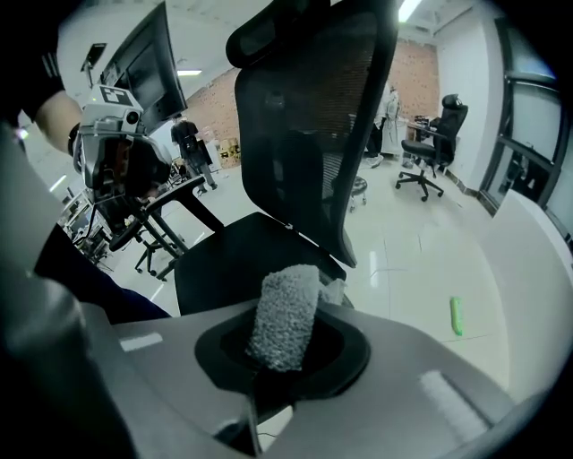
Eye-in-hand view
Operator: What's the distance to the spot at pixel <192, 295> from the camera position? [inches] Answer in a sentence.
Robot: The depth of the spot at pixel <192, 295> is 14.3 inches.
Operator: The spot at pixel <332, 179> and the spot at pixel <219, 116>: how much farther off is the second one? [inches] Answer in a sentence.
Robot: The extra depth of the spot at pixel <219, 116> over the spot at pixel <332, 179> is 100.3 inches.
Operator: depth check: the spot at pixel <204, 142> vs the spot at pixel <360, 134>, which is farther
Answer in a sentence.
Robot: Of the spot at pixel <204, 142> and the spot at pixel <360, 134>, the one with the larger depth is the spot at pixel <204, 142>.
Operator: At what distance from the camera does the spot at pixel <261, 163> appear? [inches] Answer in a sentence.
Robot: Measured from the camera, the spot at pixel <261, 163> is 14.9 inches away.
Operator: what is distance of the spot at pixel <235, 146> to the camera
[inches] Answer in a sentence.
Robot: The depth of the spot at pixel <235, 146> is 128.4 inches.
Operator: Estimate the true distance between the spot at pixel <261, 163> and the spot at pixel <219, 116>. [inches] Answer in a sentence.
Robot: As the crow flies, the spot at pixel <261, 163> to the spot at pixel <219, 116> is 162.4 inches.
